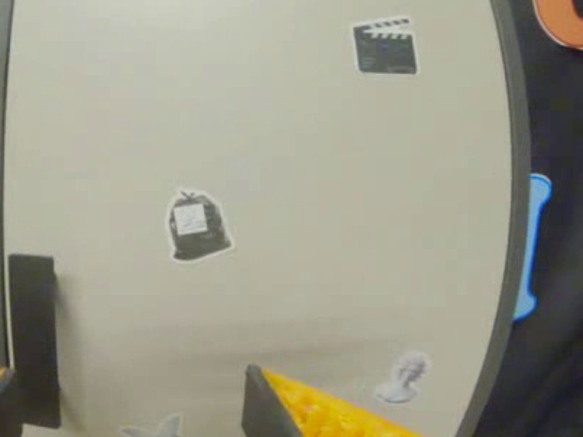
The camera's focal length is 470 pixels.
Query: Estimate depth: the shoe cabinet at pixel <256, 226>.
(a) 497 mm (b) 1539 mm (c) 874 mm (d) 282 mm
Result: d
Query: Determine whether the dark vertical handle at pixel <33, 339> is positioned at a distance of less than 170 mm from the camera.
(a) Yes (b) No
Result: b
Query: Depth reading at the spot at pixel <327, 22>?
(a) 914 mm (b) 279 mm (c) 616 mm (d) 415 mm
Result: b
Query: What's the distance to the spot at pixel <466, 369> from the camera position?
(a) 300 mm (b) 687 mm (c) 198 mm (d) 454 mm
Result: a
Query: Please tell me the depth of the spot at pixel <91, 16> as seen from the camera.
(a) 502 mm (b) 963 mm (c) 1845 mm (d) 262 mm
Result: d
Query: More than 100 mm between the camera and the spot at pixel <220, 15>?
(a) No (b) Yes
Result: b
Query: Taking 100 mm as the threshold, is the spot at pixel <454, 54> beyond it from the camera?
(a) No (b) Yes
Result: b
